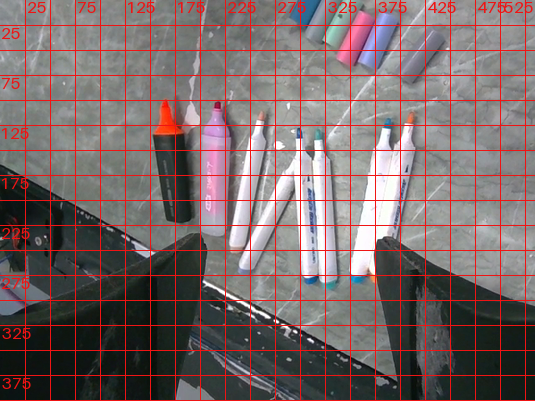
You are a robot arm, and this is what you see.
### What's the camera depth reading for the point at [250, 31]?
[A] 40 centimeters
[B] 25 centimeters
B

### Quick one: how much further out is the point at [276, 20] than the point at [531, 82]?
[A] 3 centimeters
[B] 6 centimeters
B

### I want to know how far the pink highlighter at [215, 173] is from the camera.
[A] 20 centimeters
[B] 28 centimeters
B

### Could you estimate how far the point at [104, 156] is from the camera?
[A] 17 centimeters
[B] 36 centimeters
B

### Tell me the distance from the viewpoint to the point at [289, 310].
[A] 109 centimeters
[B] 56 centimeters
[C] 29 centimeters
C

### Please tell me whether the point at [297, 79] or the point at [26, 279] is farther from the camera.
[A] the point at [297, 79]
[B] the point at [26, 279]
B

